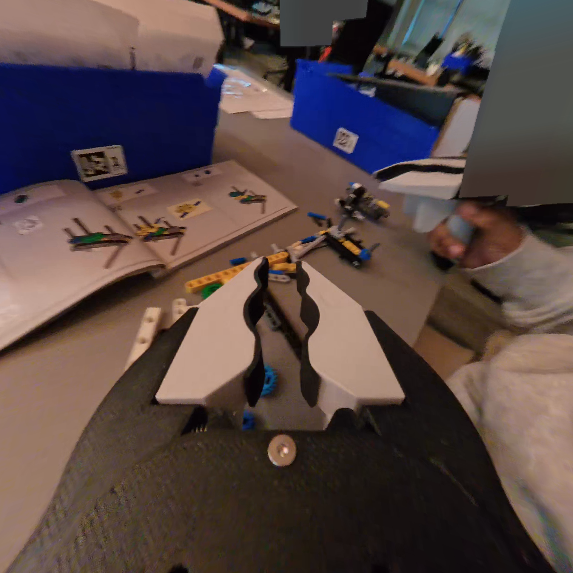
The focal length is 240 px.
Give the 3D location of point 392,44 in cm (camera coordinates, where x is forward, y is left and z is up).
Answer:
(481.0, -211.7, 484.0)

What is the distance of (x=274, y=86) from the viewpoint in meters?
0.664

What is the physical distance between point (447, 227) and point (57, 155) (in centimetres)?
38.8

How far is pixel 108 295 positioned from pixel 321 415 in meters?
0.179

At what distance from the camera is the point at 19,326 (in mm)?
144

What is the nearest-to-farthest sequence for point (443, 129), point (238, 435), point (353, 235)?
point (238, 435), point (353, 235), point (443, 129)

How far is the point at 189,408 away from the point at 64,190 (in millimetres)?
242

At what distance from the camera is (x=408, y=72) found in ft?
4.343

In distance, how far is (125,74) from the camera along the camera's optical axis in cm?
19.4

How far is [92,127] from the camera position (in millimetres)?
203

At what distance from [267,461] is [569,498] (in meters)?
0.174

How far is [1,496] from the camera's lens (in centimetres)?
10.9

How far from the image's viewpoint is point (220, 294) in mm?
103

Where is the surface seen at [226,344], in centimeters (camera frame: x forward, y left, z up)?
(8.0, 2.0, -1.9)

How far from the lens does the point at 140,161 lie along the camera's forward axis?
25.5cm

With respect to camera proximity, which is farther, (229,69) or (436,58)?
(436,58)

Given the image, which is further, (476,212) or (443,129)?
(443,129)

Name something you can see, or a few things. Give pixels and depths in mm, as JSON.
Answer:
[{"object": "black beam", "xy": [285, 322], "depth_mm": 199}]
